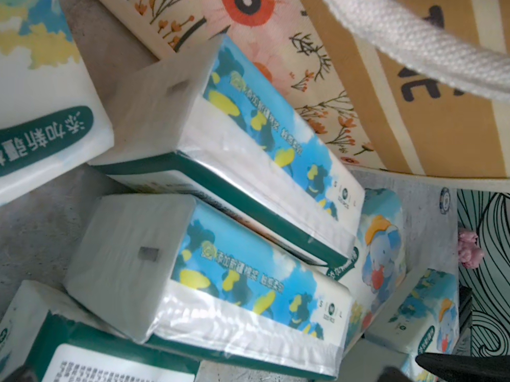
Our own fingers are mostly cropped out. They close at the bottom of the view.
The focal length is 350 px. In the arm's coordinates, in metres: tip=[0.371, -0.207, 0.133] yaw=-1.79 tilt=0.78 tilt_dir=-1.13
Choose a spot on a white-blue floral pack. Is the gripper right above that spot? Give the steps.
White-blue floral pack: pixel (173, 271)
Where the gripper would land: (123, 315)
Offset right in the picture ~ 0.014 m
Offset up in the picture ~ 0.016 m
Picture right, in the arm's axes = (cos(yaw), sin(yaw)) = (cos(-1.79), sin(-1.79)) = (-0.217, -0.976)
Picture up, in the arm's axes = (-sin(yaw), cos(yaw)) = (0.976, -0.217)
Move = offset right * picture right + offset up * picture up = 0.014 * (-0.217, -0.976) + 0.016 * (0.976, -0.217) = (0.013, -0.017) m
Target = tip + move = (0.371, -0.207) + (0.013, -0.017) = (0.384, -0.224) m
Distance to move = sqrt(0.013**2 + (-0.017)**2) = 0.021 m
Lined up (within 0.02 m)? 0.021 >= 0.02, so no
